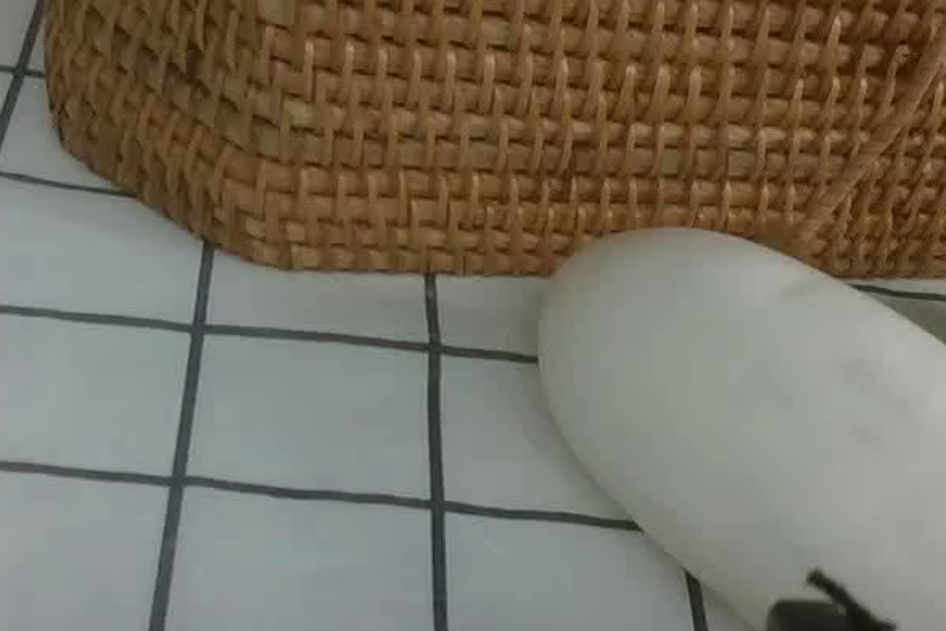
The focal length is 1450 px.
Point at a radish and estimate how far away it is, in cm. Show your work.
Position in the image: (802, 443)
Edges: (755, 624), (942, 344)
Apparent size = √((942 - 755)² + (624 - 344)²) = 337 px
Actual size ≈ 6.3 cm
Distance = focal length × actual size / apparent size = 1450 × 6.3 / 337 = 27.1 cm
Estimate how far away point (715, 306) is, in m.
0.281
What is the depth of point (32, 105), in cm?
34.0
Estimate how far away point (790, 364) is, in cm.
26.7
